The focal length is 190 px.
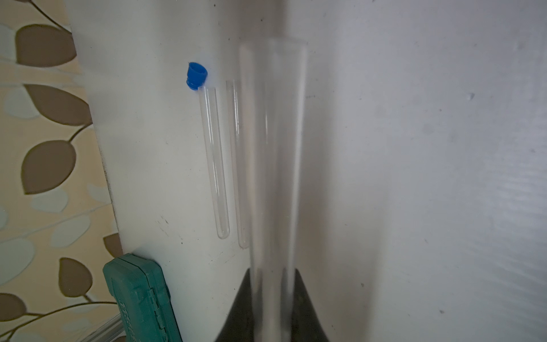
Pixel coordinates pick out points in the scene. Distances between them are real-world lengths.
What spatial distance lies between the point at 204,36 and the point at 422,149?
19.2 centimetres

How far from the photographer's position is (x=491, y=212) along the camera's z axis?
92 millimetres

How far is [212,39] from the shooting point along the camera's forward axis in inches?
6.73

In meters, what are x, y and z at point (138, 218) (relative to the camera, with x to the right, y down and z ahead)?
(-0.266, 0.088, 0.377)

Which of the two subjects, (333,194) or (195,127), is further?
(195,127)

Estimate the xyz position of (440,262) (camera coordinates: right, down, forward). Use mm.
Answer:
(95, 48, 108)

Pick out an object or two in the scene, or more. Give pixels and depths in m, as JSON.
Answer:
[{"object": "tabletop", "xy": [414, 148], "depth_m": 0.104}, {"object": "open tube", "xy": [238, 177], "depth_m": 0.189}, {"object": "capped tube", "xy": [214, 162], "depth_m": 0.205}, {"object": "plugged stopper", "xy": [196, 75], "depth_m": 0.179}]

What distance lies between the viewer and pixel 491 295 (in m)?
0.099

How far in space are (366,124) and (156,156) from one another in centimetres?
28.1

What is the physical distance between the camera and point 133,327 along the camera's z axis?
35.8 centimetres

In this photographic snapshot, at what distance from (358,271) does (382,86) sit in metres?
0.116

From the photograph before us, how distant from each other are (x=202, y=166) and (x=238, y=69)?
0.108m

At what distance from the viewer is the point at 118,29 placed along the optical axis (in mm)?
270

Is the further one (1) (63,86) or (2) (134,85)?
(1) (63,86)

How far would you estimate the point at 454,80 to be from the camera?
0.090 m

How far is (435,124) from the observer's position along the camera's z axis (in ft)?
0.318

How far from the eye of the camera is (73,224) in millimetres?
439

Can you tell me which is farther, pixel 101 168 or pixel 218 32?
pixel 101 168
